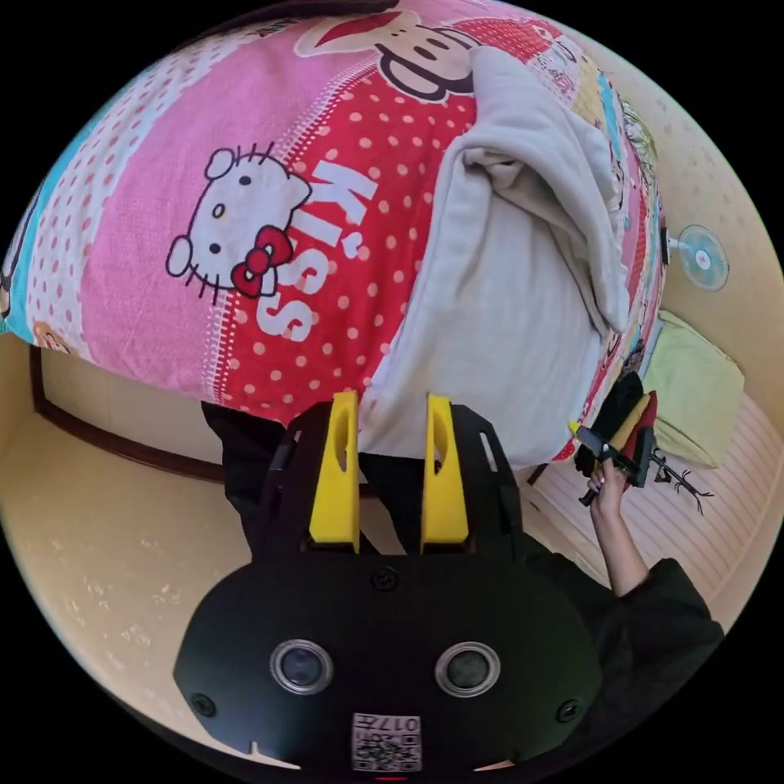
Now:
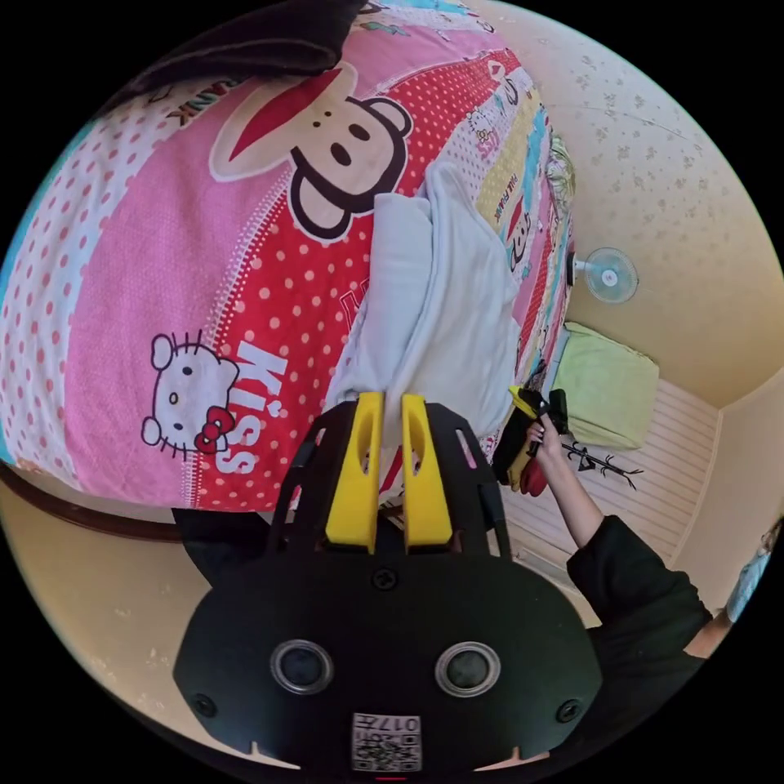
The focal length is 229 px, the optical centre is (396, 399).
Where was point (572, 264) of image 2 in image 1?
[666, 240]
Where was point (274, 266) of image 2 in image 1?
[368, 103]
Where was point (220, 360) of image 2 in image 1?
[289, 175]
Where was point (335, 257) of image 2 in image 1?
[435, 114]
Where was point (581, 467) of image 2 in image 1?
[657, 478]
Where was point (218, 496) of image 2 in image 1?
[254, 377]
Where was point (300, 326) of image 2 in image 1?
[397, 156]
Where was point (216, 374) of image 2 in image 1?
[280, 189]
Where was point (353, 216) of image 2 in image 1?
[448, 92]
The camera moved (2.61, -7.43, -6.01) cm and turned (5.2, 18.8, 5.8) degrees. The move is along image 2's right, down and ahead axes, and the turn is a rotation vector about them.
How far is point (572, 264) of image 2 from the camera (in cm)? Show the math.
In image 1: (666, 240)
Lens distortion: too large to triangulate
Estimated depth ≈ 95.2 cm
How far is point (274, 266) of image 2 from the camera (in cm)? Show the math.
In image 1: (368, 103)
Lens distortion: too large to triangulate
Estimated depth ≈ 12.3 cm
